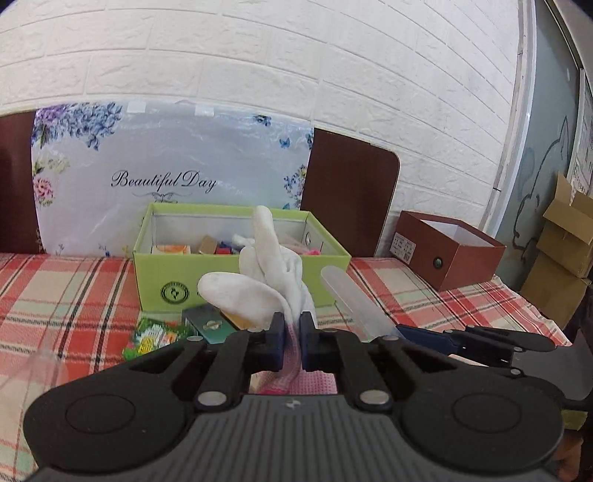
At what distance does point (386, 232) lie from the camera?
0.63 m

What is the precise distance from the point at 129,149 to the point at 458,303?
25.88 inches

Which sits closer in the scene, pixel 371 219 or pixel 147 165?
pixel 147 165

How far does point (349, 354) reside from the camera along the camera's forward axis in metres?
0.08

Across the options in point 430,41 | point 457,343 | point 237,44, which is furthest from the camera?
point 430,41

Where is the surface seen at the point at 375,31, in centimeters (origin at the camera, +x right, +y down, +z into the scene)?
(16.4, -43.0, 39.4)

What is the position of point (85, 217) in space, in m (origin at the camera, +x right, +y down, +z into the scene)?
(-0.342, -0.055, 0.358)

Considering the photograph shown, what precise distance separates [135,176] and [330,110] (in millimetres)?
351

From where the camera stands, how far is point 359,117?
1.563 ft

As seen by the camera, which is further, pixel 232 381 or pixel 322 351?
pixel 322 351

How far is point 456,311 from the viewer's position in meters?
0.46

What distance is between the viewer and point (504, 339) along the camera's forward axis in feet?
0.57

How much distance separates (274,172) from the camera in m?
0.45

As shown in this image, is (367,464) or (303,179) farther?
(303,179)

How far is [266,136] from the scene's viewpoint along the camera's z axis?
0.41 metres

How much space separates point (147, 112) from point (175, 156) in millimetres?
85

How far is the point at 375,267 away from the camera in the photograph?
0.54 meters

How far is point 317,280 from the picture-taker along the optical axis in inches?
14.58

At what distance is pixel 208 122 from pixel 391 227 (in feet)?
1.54

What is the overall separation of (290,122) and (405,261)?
0.39m

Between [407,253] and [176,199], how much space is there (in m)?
0.48

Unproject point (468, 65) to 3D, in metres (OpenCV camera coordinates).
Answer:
(0.463, -0.486, 0.488)

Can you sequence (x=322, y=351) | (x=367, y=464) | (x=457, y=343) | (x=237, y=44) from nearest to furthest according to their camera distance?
(x=367, y=464) < (x=322, y=351) < (x=457, y=343) < (x=237, y=44)
